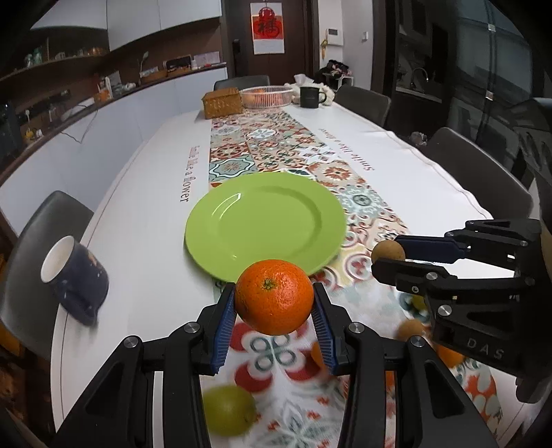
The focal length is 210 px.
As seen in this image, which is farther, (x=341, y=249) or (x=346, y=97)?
(x=346, y=97)

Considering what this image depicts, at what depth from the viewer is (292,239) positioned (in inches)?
10.79

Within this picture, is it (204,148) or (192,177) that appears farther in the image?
(204,148)

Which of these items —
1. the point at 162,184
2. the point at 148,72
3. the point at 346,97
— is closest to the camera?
the point at 162,184

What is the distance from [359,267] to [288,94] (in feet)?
2.924

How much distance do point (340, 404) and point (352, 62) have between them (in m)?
2.468

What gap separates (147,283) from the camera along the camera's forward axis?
0.239 m

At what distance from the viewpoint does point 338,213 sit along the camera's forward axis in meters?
0.283

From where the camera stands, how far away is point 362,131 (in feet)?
1.933

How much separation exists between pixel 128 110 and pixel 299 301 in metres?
1.999

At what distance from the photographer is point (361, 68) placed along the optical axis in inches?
56.91

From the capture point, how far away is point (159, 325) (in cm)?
20.1

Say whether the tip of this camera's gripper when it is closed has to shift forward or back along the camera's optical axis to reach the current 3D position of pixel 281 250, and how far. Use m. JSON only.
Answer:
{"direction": "forward", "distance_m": 0.131}

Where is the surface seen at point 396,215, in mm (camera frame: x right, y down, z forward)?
(200, -30, 304)

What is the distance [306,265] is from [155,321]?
187 mm

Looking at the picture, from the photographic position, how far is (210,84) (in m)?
1.442

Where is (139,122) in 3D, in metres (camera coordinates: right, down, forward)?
(-1.229, -1.024, 1.460)

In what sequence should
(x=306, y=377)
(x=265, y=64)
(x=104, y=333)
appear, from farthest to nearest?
(x=265, y=64), (x=104, y=333), (x=306, y=377)

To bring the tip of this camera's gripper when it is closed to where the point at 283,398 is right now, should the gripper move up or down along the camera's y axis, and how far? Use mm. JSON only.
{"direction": "down", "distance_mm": 113}

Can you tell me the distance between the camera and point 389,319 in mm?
192

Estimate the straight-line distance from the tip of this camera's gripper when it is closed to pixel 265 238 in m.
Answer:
0.151

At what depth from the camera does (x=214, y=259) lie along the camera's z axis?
24.5 cm

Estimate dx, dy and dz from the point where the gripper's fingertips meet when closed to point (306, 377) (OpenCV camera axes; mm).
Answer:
(30, 97, 31)

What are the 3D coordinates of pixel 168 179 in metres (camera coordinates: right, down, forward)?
(-0.237, -0.125, 0.424)

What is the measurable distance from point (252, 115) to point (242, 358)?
2.632ft

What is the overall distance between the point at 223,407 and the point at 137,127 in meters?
2.087

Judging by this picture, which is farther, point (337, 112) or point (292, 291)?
point (337, 112)
